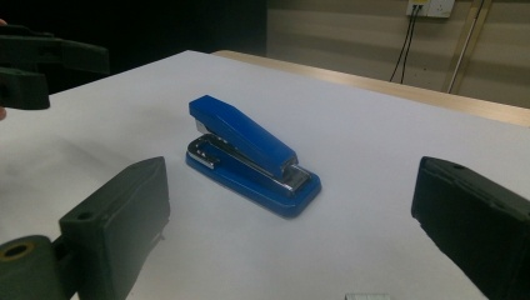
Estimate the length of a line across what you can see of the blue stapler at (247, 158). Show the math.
Physical span: about 5.8 cm
Opposite edges: (230, 188), (265, 130)
Apparent span = sqrt((265 - 230)^2 + (188 - 130)^2) = 68 px
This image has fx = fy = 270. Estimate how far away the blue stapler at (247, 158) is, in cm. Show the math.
Depth = focal length * physical span / apparent span = 270 * 5.8 / 68 = 23.0 cm
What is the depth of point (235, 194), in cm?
23.3
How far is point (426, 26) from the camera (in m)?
1.213
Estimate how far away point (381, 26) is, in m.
1.289
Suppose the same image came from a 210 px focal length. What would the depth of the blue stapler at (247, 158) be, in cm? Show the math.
Depth = focal length * physical span / apparent span = 210 * 5.8 / 68 = 17.9 cm
